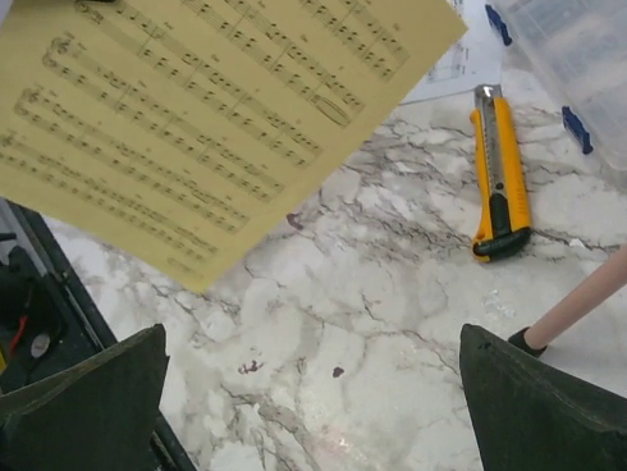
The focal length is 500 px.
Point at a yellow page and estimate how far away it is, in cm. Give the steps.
Position in the image: (168, 118)
Endpoints: (27, 0), (354, 149)
Size in pixels = sqrt((354 - 27)**2 + (149 - 0)**2) = 359 px
Physical size ~ 20.1 cm
Distance = focal length * physical size / size in pixels = 500 * 20.1 / 359 = 28.0 cm
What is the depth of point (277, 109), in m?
0.313
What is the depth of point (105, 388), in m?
0.110
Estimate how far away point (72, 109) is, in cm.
29.5
